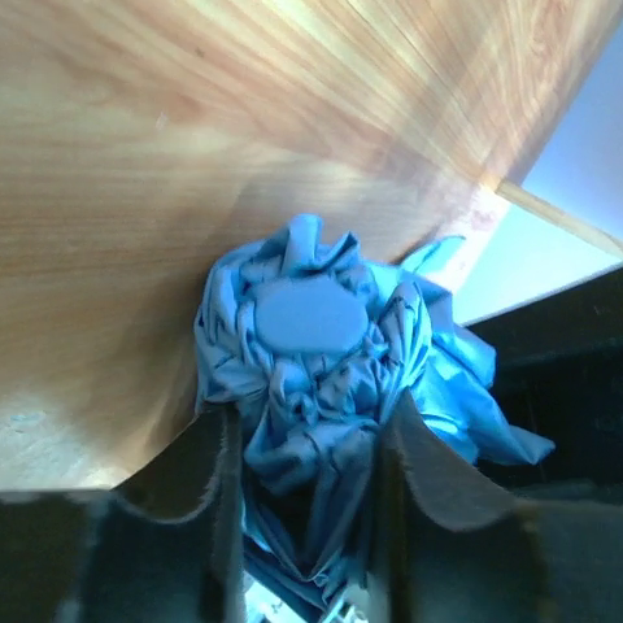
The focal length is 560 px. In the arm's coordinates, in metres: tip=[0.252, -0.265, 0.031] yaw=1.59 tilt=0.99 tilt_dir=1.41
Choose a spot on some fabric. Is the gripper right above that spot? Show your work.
Fabric: at (313, 382)
Where the gripper would land: (231, 328)
Error right in the image ≈ -0.012 m (measured in the arm's xy plane; from this camera angle, the point appears right of the landing spot)
Error up in the image ≈ 0.033 m (measured in the arm's xy plane; from this camera angle, the point appears below the landing spot)
Image right, in the arm's axes = (cos(yaw), sin(yaw)) = (cos(1.59), sin(1.59)) = (-0.019, 1.000)
Image up, in the arm's axes = (-sin(yaw), cos(yaw)) = (-1.000, -0.019)
Move = error right · image right + error up · image up = -0.012 · (-0.019, 1.000) + 0.033 · (-1.000, -0.019) = (-0.033, -0.013) m
New position = tip + move = (0.252, -0.265) + (-0.033, -0.013) = (0.219, -0.278) m
Length of the move = √((-0.033)² + (-0.013)²) = 0.035 m
Lined up (within 0.02 m)? 0.035 ≥ 0.02, so no
